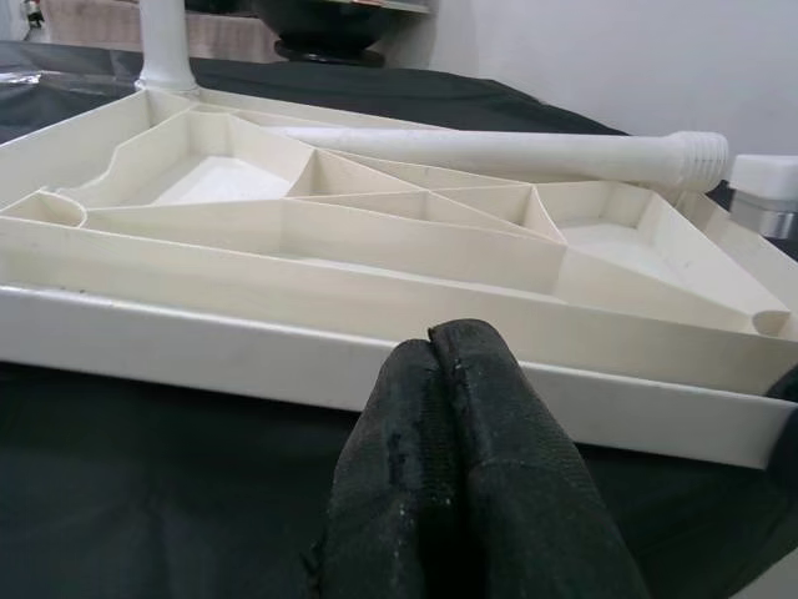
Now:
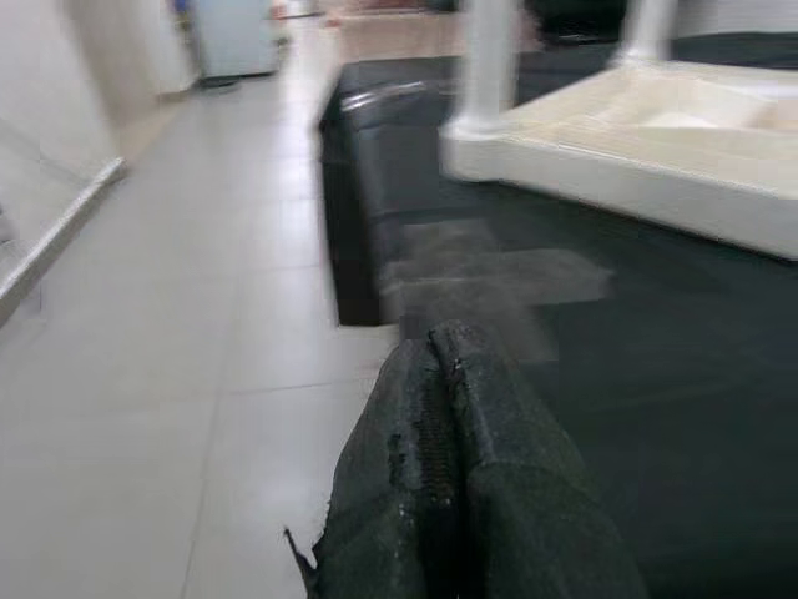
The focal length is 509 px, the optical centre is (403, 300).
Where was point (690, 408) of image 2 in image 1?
[41, 551]
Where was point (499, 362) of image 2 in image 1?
on the gripper
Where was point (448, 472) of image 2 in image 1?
on the gripper
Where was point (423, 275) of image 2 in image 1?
out of view
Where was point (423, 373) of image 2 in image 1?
on the gripper
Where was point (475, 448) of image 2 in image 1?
on the gripper
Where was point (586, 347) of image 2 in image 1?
out of view
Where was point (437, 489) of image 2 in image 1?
on the gripper
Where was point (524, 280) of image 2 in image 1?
out of view
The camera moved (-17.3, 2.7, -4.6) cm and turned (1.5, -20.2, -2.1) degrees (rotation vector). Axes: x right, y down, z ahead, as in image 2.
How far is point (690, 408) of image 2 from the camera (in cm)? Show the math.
Match in image 1: (41, 551)
Lens distortion: small
Corrected for the turn = (41, 551) rotated by (-1.5, 20.2, 2.1) degrees = (255, 518)
Shift in x = 255 - 690 = -435 px
Pixels from centre = 255 - 403 = -148 px
Depth = (focal length × move right - pixels from centre × move ahead) / shift = (509 × (-17.3) - (-148) × (-4.6)) / (-435) = (-8805.7 - 680.8) / (-435) = -9486.5 / (-435) = 21.8 cm
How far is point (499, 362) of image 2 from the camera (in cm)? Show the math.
Match in image 1: it moves with the camera, so can't triangulate
Estimated depth ≈ 7.9 cm
